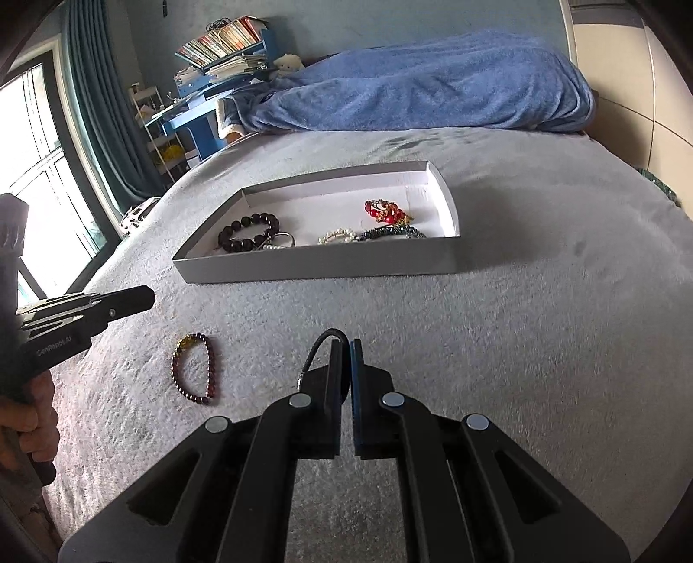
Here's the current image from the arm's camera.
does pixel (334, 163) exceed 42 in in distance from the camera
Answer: No
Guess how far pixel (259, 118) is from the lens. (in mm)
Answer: 821 mm or so.
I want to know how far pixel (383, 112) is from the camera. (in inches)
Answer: Its depth is about 28.3 in.
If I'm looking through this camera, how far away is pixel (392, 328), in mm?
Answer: Maybe 185 mm.
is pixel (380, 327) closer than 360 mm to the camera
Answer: Yes
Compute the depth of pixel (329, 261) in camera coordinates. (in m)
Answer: It's 0.220 m away.
